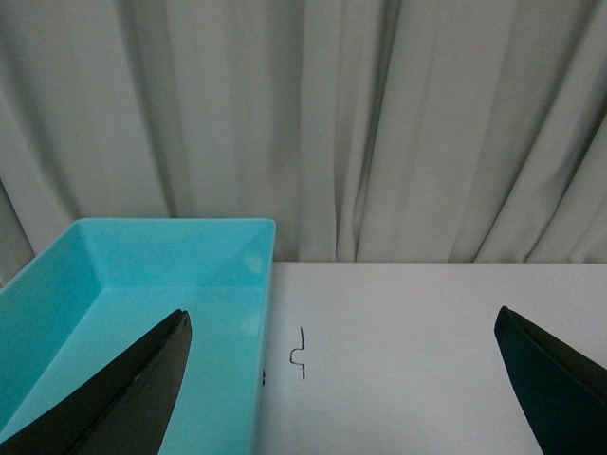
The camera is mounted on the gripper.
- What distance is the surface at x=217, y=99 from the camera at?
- 41.7 centimeters from the camera.
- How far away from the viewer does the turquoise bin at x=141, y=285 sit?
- Close to 49.6 centimeters.
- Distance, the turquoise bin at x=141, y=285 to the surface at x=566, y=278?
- 58.9 centimeters
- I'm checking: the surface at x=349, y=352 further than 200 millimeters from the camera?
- yes
